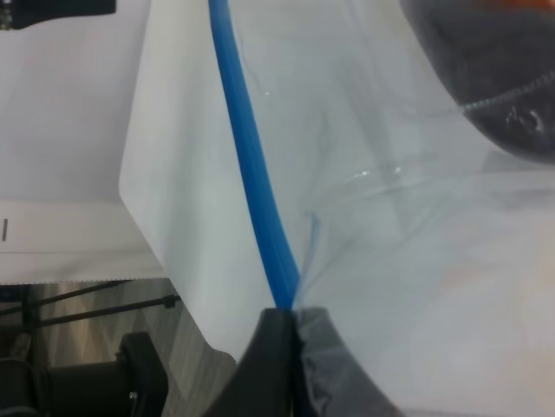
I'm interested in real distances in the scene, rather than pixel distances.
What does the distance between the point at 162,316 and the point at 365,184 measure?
2.226 meters

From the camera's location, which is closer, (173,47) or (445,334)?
(445,334)

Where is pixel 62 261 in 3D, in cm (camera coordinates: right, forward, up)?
(-64.4, 158.3, -15.4)

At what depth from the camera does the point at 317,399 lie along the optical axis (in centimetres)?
8.3

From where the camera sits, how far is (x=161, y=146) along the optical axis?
0.704 metres

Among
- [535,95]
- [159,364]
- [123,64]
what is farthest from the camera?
[123,64]

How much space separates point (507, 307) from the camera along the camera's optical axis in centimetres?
30.2

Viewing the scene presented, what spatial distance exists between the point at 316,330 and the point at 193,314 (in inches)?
20.72

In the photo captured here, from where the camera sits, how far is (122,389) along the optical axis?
58.4 centimetres

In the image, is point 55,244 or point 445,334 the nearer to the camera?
point 445,334

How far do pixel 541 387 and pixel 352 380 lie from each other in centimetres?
24.3

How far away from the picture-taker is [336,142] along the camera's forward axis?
1.369 feet

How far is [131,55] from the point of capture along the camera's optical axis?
83.6 centimetres

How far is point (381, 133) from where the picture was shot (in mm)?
384

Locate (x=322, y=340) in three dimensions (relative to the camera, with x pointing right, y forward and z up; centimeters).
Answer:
(0.8, 10.0, -2.5)

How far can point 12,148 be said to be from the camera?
90.9 cm

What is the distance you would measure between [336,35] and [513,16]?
0.156 meters

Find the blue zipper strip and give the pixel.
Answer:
[251,174]
